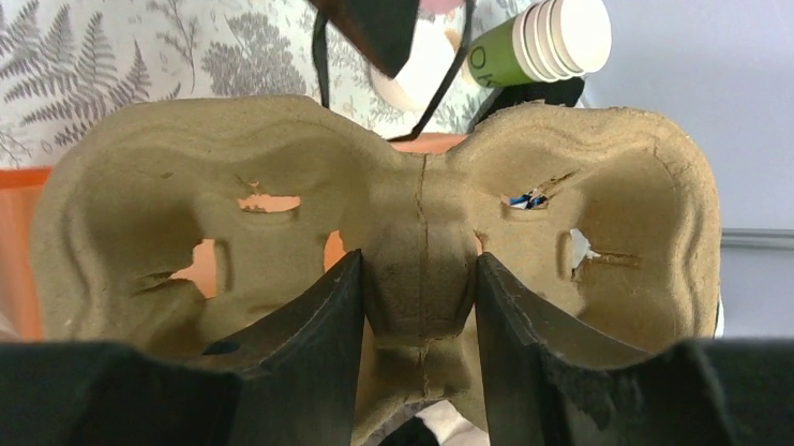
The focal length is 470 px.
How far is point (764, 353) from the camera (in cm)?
3.3
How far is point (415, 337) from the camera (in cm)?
13.4
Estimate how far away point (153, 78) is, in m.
0.376
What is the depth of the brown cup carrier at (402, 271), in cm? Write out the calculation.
True size ≈ 21.3 cm
Edges: (32, 262), (718, 280)
Size in pixels = √((718 - 32)² + (280 - 262)²) = 686 px
Distance from the camera = focal length × true size / size in pixels = 470 × 21.3 / 686 = 14.6 cm
